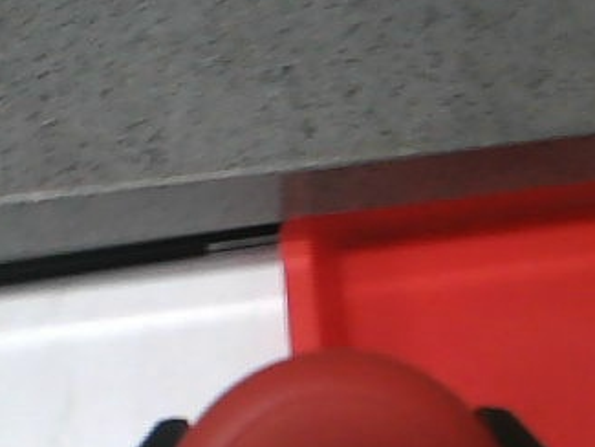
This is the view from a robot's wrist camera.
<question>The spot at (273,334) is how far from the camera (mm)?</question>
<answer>408</answer>
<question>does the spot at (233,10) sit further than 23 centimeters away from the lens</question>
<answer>yep</answer>
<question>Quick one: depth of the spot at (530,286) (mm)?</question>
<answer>402</answer>
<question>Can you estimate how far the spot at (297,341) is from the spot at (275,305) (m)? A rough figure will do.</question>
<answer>0.05</answer>
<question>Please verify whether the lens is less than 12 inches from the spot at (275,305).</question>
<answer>nope</answer>
